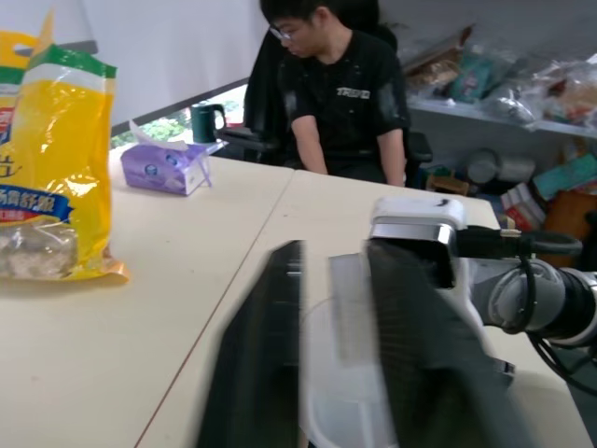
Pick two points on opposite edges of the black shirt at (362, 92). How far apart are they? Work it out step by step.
Real size ≈ 34.8 cm
Edges: (289, 119), (403, 78)
Size in the image = √((403 - 289)² + (119 - 78)²) = 121 px
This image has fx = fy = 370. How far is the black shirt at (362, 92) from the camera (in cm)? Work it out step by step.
Depth = focal length · real size / size in the image = 370 · 34.8 / 121 = 106.4 cm
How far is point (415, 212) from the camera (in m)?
0.18
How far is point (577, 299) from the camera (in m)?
0.29
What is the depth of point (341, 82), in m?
1.04
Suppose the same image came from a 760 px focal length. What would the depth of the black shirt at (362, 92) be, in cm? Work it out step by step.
Depth = focal length · real size / size in the image = 760 · 34.8 / 121 = 218.6 cm
